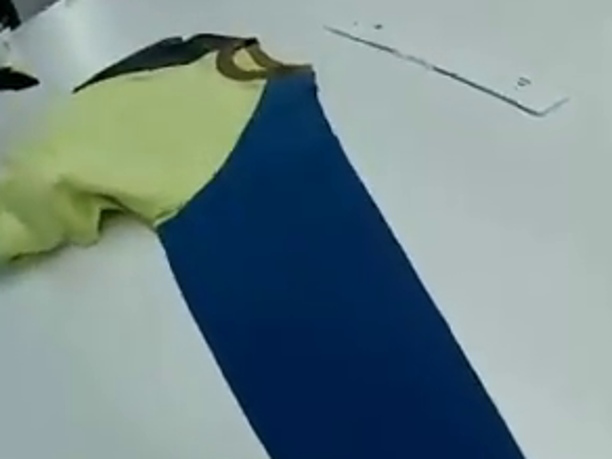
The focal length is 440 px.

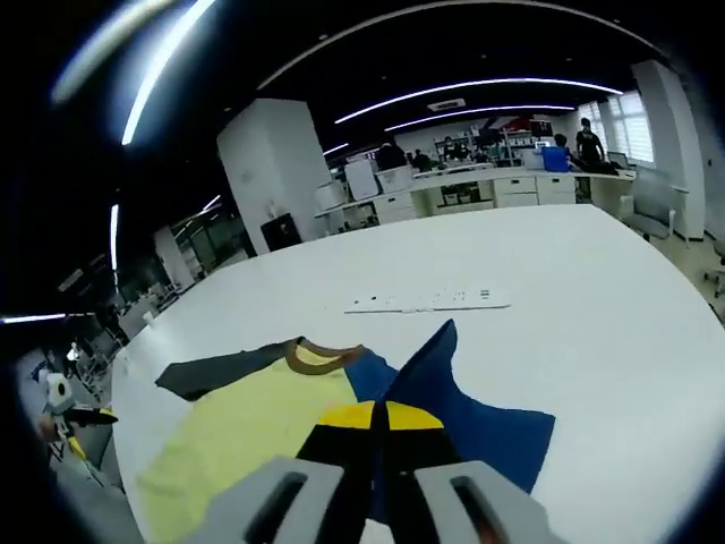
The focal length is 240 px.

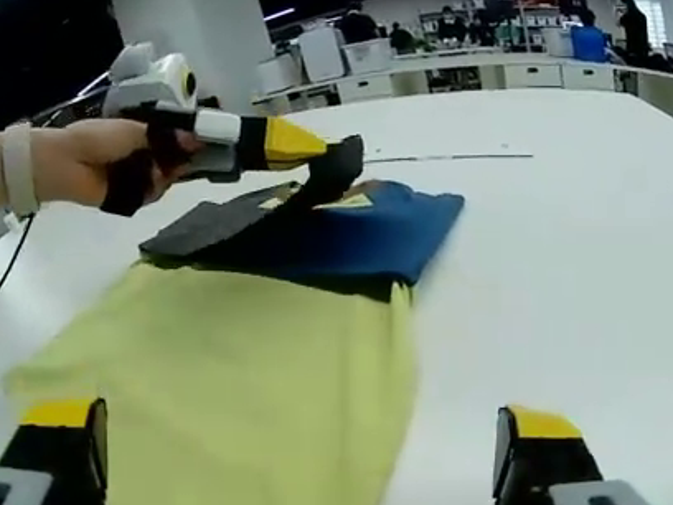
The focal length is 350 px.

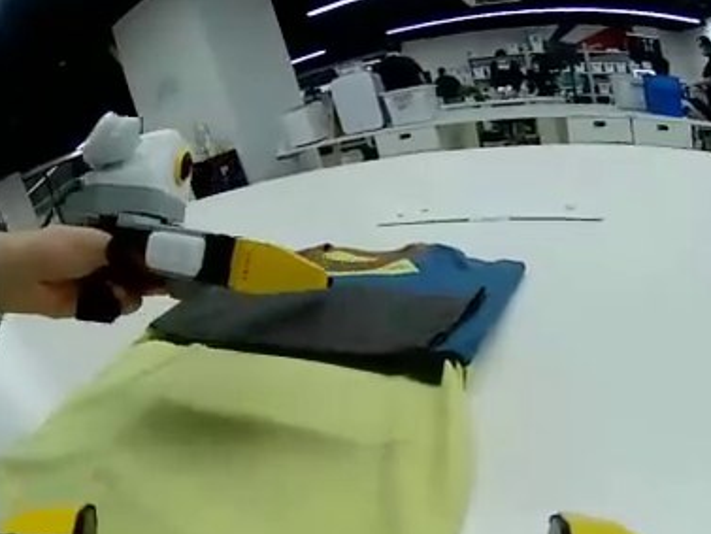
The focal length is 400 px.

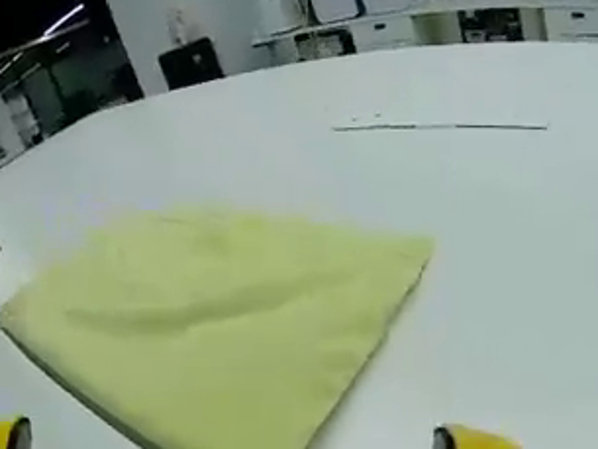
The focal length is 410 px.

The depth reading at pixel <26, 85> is 177.9 inches.
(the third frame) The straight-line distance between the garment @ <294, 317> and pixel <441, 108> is 26.6 inches.
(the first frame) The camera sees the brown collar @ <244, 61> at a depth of 18.2 inches.
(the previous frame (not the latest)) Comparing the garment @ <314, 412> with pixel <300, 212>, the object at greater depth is pixel <300, 212>.
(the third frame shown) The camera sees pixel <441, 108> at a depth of 28.7 inches.
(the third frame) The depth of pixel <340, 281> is 10.5 inches.
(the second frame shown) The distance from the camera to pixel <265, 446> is 8.1 inches.
